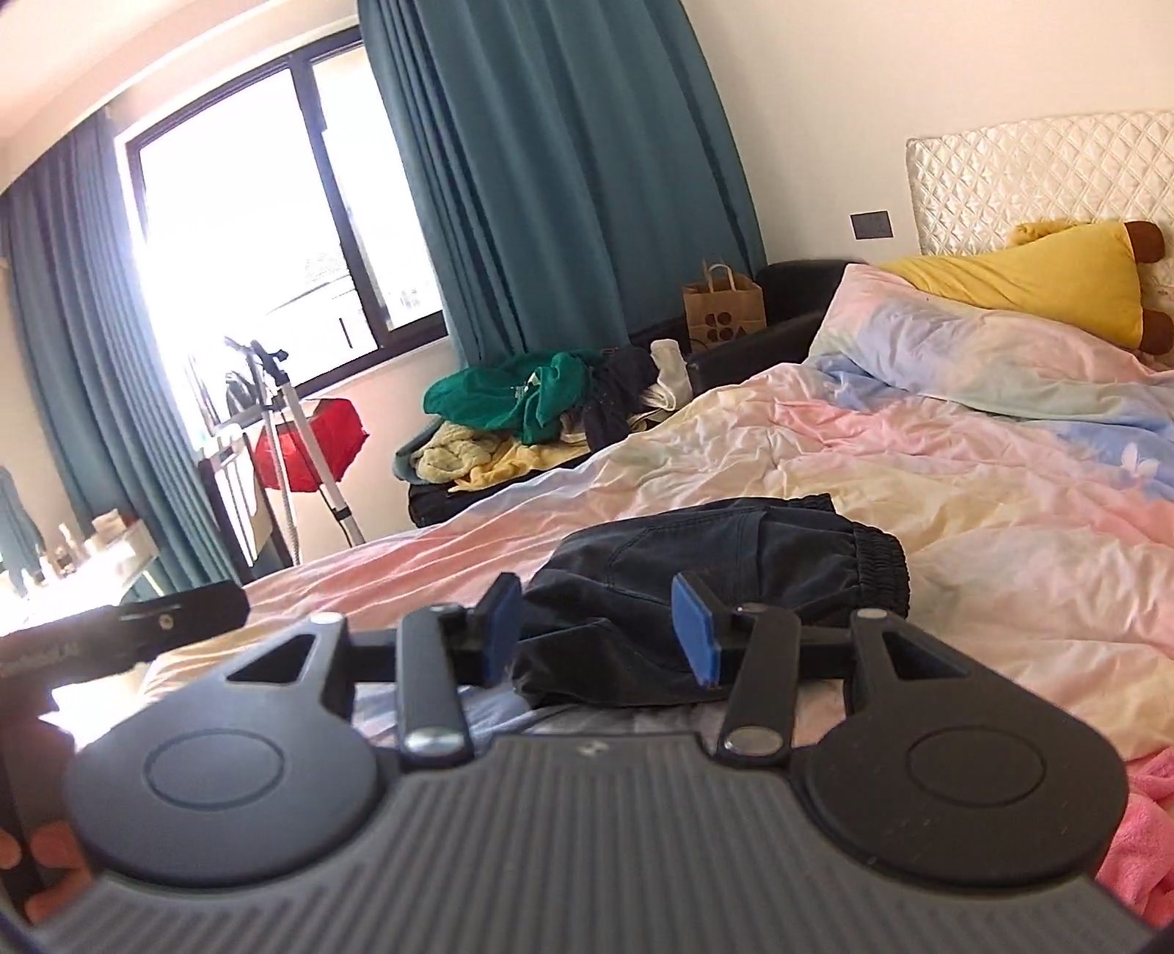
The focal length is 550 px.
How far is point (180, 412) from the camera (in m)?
1.674
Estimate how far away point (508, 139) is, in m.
1.775
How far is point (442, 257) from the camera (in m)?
1.830
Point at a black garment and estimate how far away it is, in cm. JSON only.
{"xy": [625, 372], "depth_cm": 169.0}
